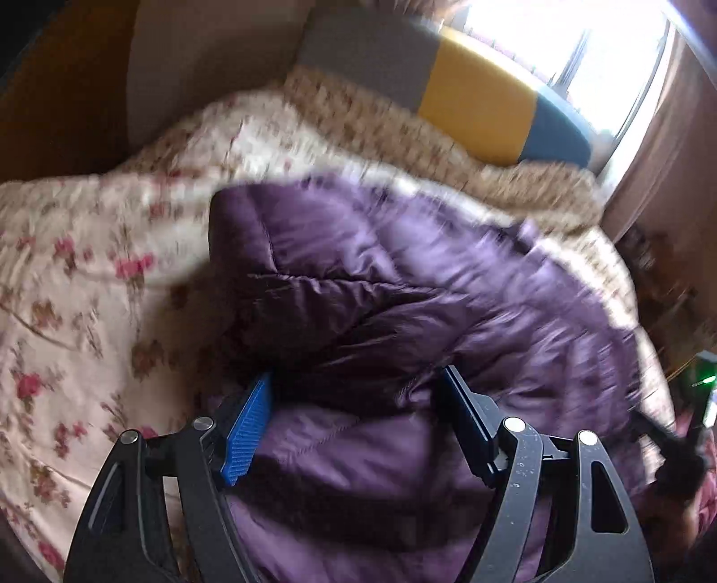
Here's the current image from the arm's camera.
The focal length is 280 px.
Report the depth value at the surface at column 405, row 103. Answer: 62 cm
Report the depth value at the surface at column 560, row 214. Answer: 77 cm
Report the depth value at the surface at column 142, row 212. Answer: 15 cm
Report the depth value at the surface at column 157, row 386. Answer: 11 cm
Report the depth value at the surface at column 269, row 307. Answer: 11 cm
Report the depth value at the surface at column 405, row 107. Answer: 63 cm
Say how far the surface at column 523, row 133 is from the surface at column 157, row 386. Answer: 104 cm
